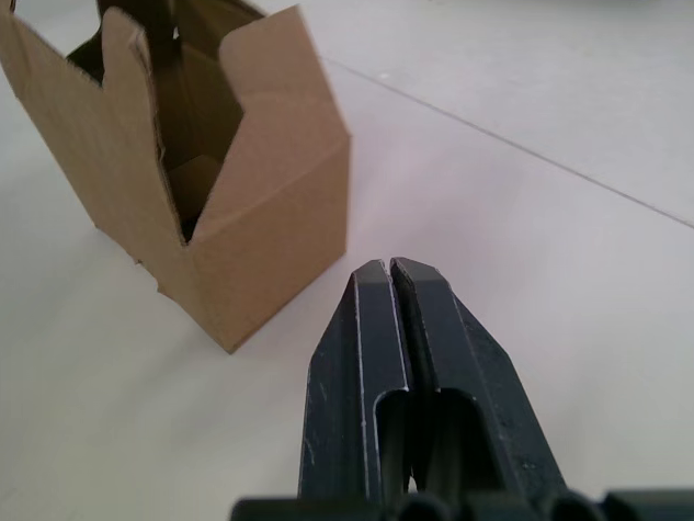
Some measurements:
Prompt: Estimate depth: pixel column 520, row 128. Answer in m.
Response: ~0.25 metres

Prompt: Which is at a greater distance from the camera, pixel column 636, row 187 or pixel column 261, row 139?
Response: pixel column 636, row 187

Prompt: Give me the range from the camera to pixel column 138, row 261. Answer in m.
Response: ~0.17 metres

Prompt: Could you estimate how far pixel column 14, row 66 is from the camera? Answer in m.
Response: ~0.15 metres

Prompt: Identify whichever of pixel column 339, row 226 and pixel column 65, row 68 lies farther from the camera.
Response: pixel column 339, row 226

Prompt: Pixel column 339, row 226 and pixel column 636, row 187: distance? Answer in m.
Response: ~0.16 metres

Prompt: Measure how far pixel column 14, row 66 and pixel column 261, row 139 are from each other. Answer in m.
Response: ~0.10 metres

